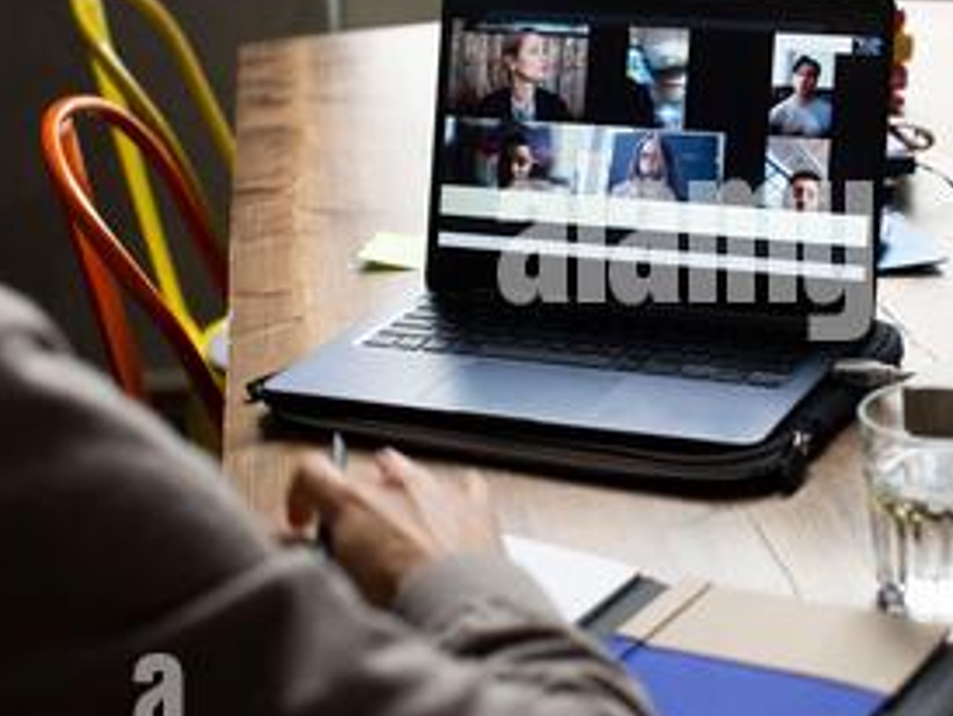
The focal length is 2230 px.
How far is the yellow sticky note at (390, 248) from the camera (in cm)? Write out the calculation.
Endpoints: (358, 250), (424, 254)
Physical span ≈ 5.7 cm
Span in the image = √((424 - 358)² + (254 - 250)²) = 66 px
Depth = focal length · physical span / span in the image = 2230 · 5.7 / 66 = 192.6 cm
